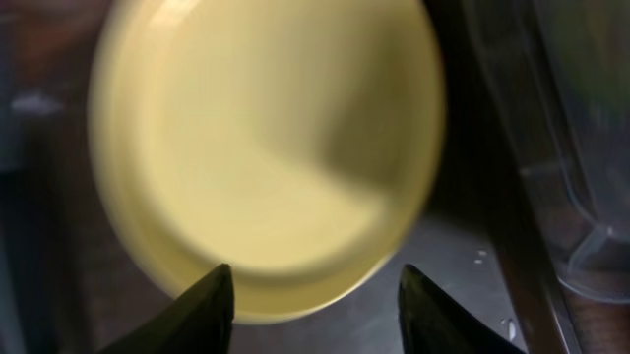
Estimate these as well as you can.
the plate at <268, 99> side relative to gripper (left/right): left
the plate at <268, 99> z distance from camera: 17 cm
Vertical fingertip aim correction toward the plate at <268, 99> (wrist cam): up
